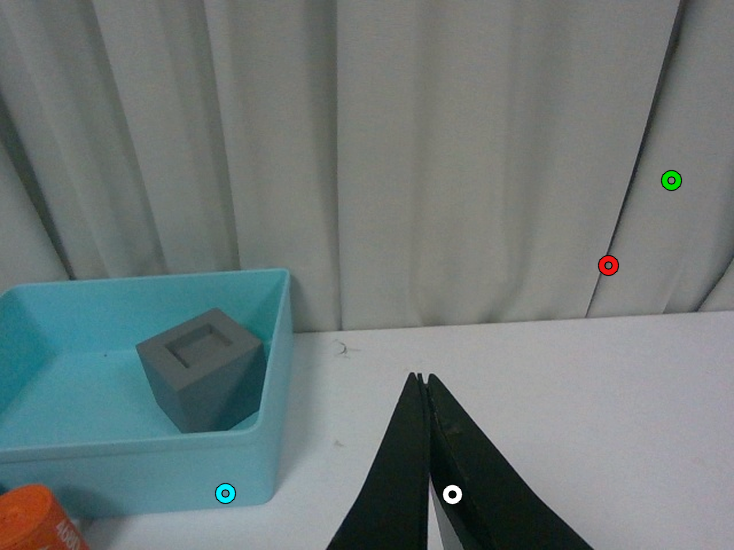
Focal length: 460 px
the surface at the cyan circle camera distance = 37 cm.
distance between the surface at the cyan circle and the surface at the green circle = 53 cm.
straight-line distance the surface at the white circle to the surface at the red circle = 55 cm.
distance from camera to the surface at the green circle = 47 cm.
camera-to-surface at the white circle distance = 7 cm.
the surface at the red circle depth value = 55 cm.
